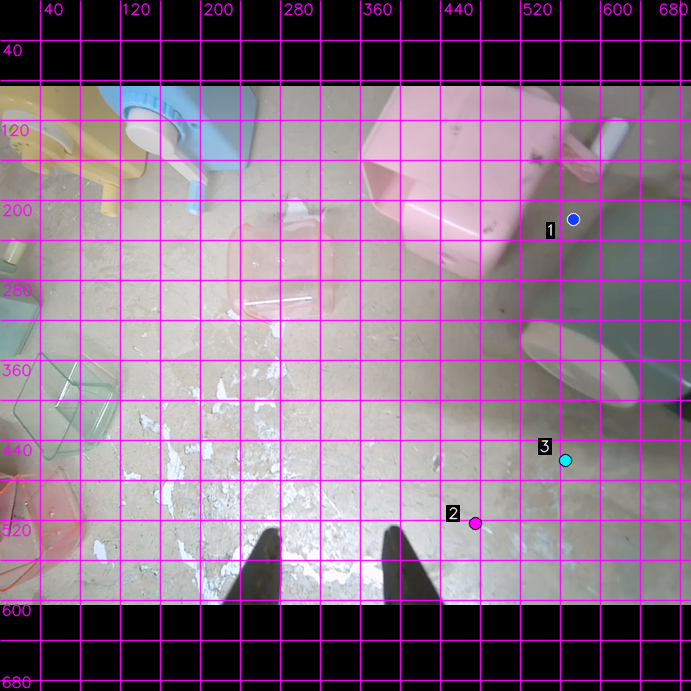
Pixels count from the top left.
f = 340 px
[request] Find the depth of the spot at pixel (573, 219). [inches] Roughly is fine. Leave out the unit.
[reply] 7
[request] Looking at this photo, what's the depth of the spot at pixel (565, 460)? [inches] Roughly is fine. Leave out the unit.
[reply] 7
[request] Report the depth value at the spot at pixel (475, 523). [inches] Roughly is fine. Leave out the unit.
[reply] 7
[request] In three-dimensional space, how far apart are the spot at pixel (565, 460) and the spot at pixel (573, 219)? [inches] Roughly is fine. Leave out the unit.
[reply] 5
